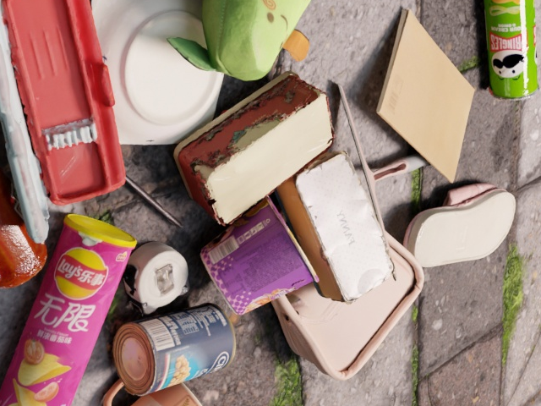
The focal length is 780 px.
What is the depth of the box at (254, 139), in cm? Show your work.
Opposite edges: (190, 195), (325, 93)
Real span ≈ 17.9 cm
Span in the image = √((325 - 190)² + (195 - 93)²) = 169 px
Depth = focal length × real span / span in the image = 780 × 17.9 / 169 = 82.6 cm
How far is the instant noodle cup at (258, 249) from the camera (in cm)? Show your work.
Opposite edges: (242, 214), (288, 293)
Real span ≈ 10.0 cm
Span in the image = √((288 - 242)² + (293 - 214)²) = 91 px
Depth = focal length × real span / span in the image = 780 × 10.0 / 91 = 85.7 cm
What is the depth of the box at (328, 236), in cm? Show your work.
Opposite edges: (308, 164), (367, 292)
Real span ≈ 16.5 cm
Span in the image = √((367 - 308)² + (292 - 164)²) = 141 px
Depth = focal length × real span / span in the image = 780 × 16.5 / 141 = 91.3 cm
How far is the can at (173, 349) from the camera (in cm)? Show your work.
Opposite edges: (115, 365), (232, 327)
Real span ≈ 13.1 cm
Span in the image = √((232 - 115)² + (365 - 327)²) = 123 px
Depth = focal length × real span / span in the image = 780 × 13.1 / 123 = 83.1 cm
